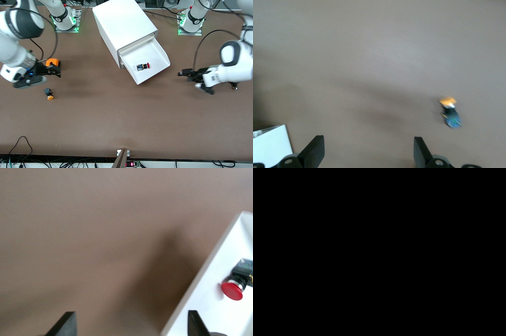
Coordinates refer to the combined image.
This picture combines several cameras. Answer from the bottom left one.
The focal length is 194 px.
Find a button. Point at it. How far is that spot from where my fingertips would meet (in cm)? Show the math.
Where the fingertips would meet: pixel (132, 315), depth ~ 16.4 cm
Button: pixel (235, 288), depth ~ 33.9 cm
Forward = object depth - fingertip depth = 33.9 - 16.4 = 17.5 cm
Right of the fingertips ~ 17.1 cm
Down from the fingertips ~ 1.8 cm
Total distance = sqrt(forward**2 + right**2 + down**2) = sqrt(17.5**2 + 17.1**2 + 1.8**2) = 24.5 cm
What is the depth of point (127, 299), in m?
0.41
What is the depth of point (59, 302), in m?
0.33
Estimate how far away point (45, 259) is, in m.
0.31
